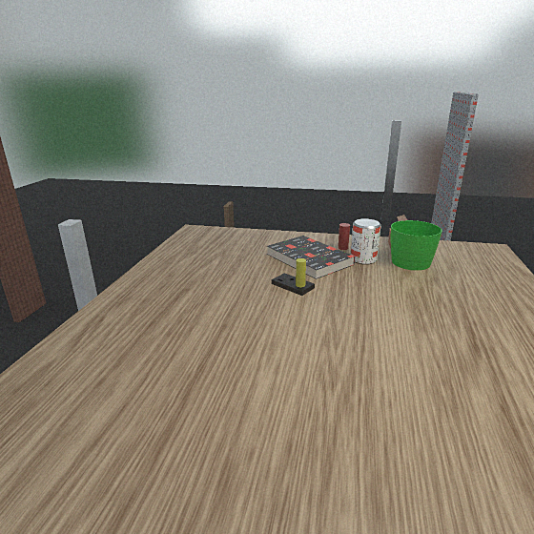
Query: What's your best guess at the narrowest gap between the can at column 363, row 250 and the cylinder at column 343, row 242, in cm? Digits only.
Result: 4.6
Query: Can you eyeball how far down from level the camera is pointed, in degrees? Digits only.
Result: 25
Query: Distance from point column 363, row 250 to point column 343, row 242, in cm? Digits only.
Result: 11.7
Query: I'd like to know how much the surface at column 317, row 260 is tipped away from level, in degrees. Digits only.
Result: 0
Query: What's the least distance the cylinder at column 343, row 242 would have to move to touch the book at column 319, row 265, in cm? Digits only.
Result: 5.1
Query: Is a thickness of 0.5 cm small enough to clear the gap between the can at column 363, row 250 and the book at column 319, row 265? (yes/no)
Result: yes
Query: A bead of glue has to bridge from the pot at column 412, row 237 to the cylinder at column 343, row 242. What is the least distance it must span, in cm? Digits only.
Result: 12.4
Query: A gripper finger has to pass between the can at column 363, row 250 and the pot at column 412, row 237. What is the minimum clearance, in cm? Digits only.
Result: 2.7
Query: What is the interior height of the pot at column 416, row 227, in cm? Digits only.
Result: 9.8
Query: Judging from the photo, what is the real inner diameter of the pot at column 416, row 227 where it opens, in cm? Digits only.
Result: 12.4
